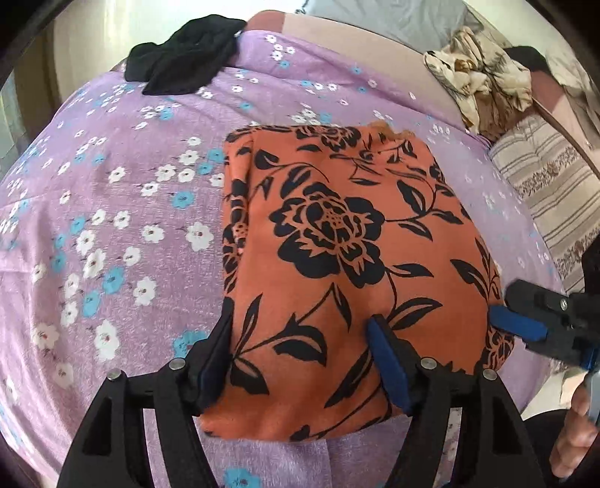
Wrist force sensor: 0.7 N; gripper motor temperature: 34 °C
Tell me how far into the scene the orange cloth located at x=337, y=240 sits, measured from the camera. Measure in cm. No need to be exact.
about 12 centimetres
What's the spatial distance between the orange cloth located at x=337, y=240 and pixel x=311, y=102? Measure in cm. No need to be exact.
about 36 centimetres
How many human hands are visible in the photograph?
One human hand is partly visible.
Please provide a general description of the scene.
A folded orange cloth with a black floral pattern lies on a purple sheet printed with white and blue flowers. Black gripper fingers with blue parts extend into the view from the lower edge and the right side. Other fabrics, including a black item and a striped piece, are visible in the background, and part of a person's hand appears at the lower right.
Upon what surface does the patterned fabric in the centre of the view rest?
It rests on a purple sheet printed with white and blue flowers.
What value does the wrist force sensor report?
0.7 N
